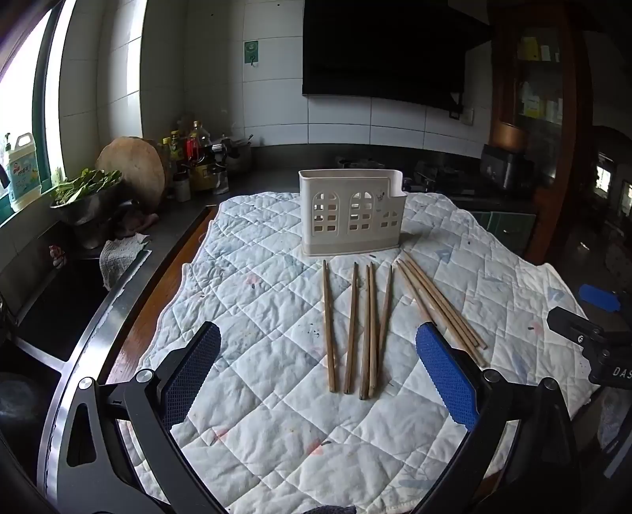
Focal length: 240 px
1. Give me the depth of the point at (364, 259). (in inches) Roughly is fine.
17 inches
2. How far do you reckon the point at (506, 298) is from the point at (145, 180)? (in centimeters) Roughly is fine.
98 centimeters
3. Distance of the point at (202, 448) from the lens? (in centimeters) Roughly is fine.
16 centimeters
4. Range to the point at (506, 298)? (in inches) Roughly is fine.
13 inches
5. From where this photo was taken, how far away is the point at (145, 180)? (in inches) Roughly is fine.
24 inches
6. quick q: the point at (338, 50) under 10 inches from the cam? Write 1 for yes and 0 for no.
0
